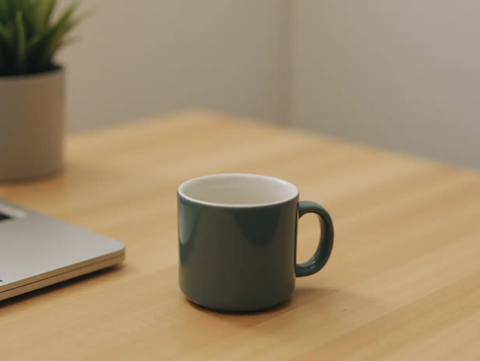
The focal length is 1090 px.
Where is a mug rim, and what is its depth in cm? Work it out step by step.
Position in the image: (238, 204)
Opposite edges: (176, 190), (298, 191)
Span in the image = √((298 - 176)² + (191 - 190)²) = 122 px
Actual span ≈ 9.0 cm
Distance from the camera = focal length · actual span / span in the image = 1090 · 9.0 / 122 = 80.4 cm
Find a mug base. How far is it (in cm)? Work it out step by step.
Position in the image: (241, 309)
Opposite edges: (187, 301), (286, 305)
Span in the image = √((286 - 187)² + (305 - 301)²) = 99 px
Actual span ≈ 7.2 cm
Distance from the camera = focal length · actual span / span in the image = 1090 · 7.2 / 99 = 79.3 cm
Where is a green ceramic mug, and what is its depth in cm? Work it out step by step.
Position in the image: (243, 240)
Opposite edges: (180, 246), (332, 234)
Span in the image = √((332 - 180)² + (246 - 234)²) = 152 px
Actual span ≈ 11.0 cm
Distance from the camera = focal length · actual span / span in the image = 1090 · 11.0 / 152 = 78.9 cm
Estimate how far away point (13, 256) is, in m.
0.859
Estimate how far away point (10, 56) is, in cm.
110.3
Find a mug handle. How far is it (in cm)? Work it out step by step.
Position in the image: (323, 241)
Opposite edges: (313, 273), (319, 204)
Span in the image = √((319 - 313)² + (273 - 204)²) = 69 px
Actual span ≈ 5.2 cm
Distance from the camera = focal length · actual span / span in the image = 1090 · 5.2 / 69 = 82.1 cm
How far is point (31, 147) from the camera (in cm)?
111.3
